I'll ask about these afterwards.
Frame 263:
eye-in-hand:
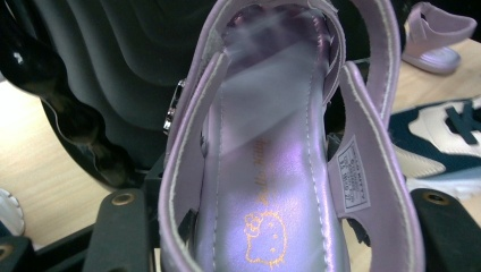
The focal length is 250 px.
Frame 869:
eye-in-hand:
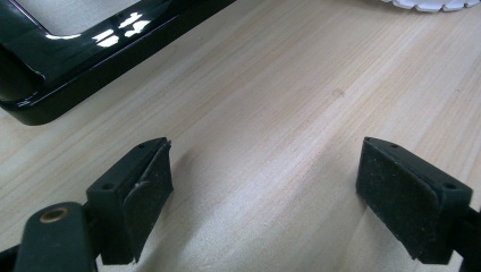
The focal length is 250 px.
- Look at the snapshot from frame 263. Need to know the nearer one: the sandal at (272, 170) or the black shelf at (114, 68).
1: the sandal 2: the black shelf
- 1
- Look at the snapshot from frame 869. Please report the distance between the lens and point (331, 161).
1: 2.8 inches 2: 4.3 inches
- 2
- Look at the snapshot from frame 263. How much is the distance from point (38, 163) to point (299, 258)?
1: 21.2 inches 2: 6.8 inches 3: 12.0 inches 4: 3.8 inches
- 3
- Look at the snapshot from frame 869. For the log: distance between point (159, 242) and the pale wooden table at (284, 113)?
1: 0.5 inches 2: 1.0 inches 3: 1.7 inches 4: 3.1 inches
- 4
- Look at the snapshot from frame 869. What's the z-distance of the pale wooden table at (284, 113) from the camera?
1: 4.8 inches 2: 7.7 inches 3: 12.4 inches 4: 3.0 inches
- 1
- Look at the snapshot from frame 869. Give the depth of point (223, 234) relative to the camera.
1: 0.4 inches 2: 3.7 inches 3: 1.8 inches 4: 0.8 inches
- 2
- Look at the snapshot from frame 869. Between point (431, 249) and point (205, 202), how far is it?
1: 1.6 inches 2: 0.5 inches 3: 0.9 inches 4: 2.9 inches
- 4
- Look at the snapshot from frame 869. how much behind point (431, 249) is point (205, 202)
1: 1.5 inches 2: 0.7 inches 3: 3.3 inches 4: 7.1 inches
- 1
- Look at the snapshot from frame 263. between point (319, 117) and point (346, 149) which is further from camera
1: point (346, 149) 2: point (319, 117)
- 2
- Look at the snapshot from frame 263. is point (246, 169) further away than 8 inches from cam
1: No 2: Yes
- 1
